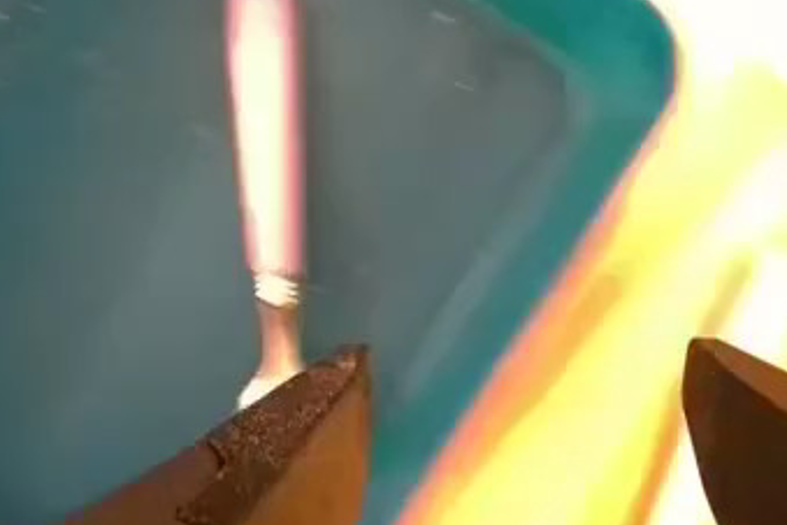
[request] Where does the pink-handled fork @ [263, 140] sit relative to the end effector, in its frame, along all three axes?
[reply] left 6.9 centimeters, then up 0.7 centimeters, then forward 12.3 centimeters
